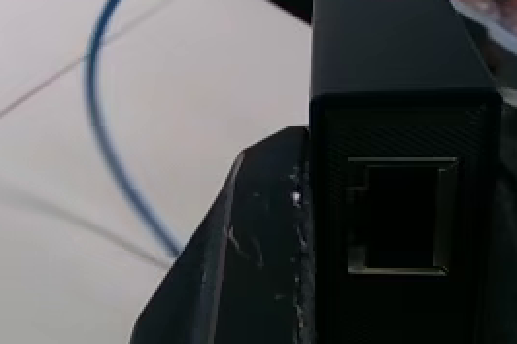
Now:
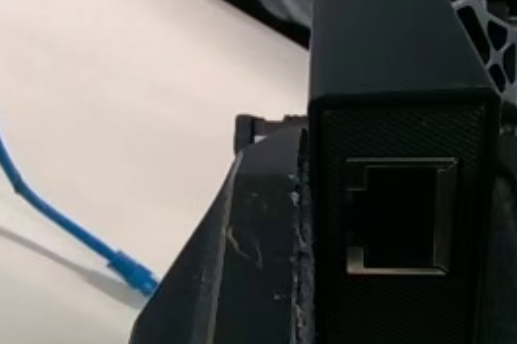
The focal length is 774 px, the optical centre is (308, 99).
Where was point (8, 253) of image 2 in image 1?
hidden
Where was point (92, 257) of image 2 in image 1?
hidden
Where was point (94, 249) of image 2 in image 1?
hidden
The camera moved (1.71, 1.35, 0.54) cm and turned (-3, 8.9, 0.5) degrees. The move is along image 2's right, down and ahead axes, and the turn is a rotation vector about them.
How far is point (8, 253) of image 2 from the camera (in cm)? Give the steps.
Match in image 1: hidden, so can't triangulate
Depth ≈ 30.3 cm
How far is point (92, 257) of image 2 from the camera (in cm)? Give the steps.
Match in image 1: hidden, so can't triangulate
Depth ≈ 32.8 cm
